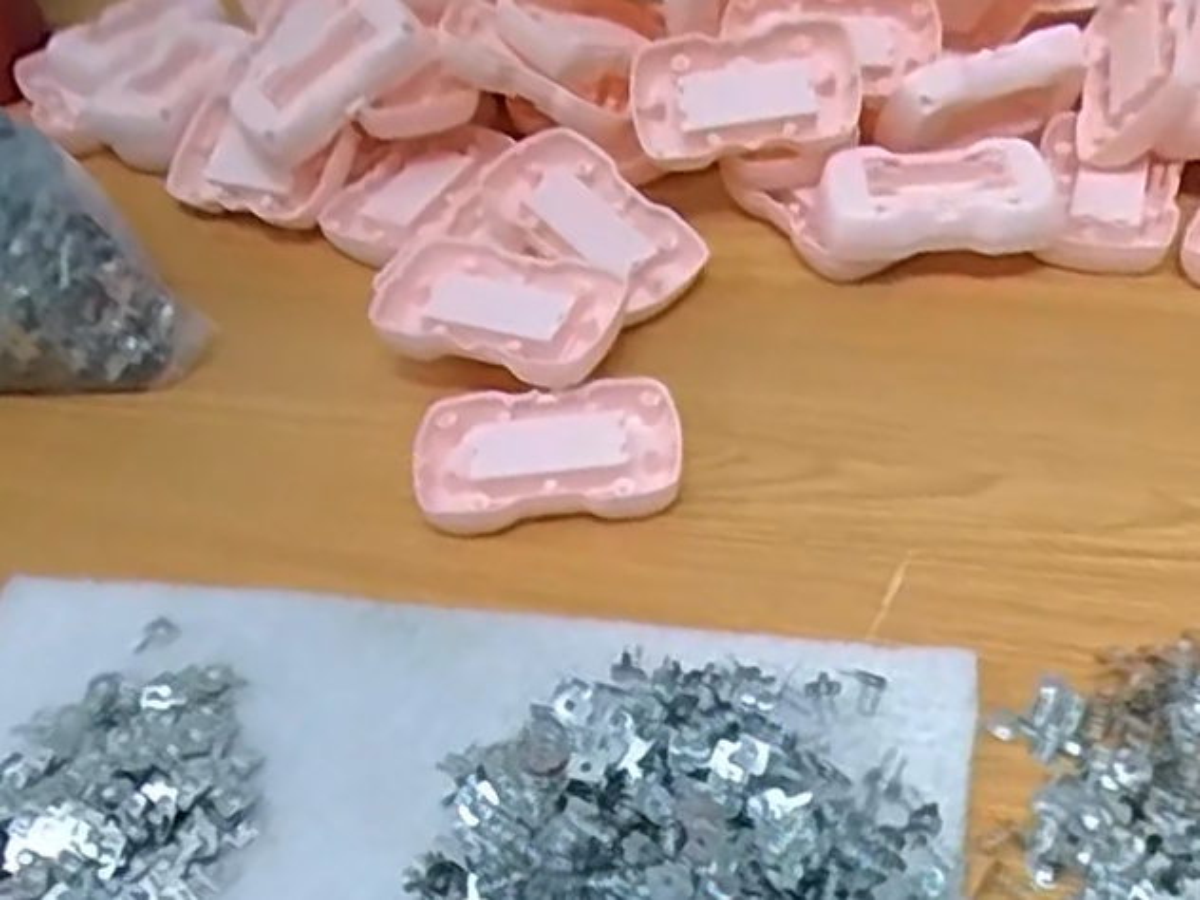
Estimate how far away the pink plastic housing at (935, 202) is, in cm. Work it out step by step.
Endpoints: (809, 216), (1063, 200)
Real size ≈ 9.8 cm
Size in the image = √((1063 - 809)² + (216 - 200)²) = 255 px
Focal length ≈ 1230 px
Distance = focal length · real size / size in the image = 1230 · 9.8 / 255 = 47.3 cm
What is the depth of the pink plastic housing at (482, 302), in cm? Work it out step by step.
Endpoints: (372, 284), (615, 337)
Real size ≈ 9.2 cm
Size in the image = √((615 - 372)² + (337 - 284)²) = 249 px
Distance = focal length · real size / size in the image = 1230 · 9.2 / 249 = 45.4 cm
